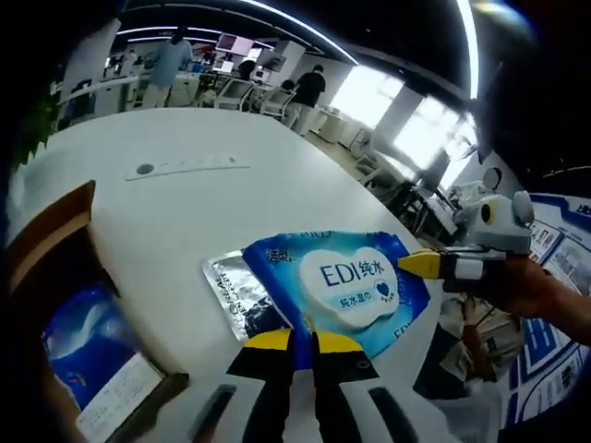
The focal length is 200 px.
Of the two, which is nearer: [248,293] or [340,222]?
[248,293]

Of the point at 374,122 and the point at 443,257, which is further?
the point at 374,122

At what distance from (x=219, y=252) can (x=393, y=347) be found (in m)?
0.31

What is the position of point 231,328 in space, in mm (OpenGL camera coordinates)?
(-81, -100, -191)

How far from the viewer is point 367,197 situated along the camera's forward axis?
64.1 centimetres

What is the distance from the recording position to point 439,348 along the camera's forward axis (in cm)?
57.1

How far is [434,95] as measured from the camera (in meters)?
2.39

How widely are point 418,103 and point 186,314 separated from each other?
446.5 cm

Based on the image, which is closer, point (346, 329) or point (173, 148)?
point (346, 329)

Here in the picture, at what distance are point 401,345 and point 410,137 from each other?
4037 millimetres

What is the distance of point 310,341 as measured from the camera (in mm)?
103

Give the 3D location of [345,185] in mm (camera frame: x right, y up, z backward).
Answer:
(139, 174, -620)

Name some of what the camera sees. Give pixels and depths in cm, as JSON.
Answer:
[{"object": "blue soft plastic wipes pack", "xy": [346, 281], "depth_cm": 14.5}]

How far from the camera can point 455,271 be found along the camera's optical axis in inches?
5.89

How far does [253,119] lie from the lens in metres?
0.76

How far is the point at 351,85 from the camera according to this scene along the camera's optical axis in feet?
11.00

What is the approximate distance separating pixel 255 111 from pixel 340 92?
2.52m

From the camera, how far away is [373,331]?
13.3 cm
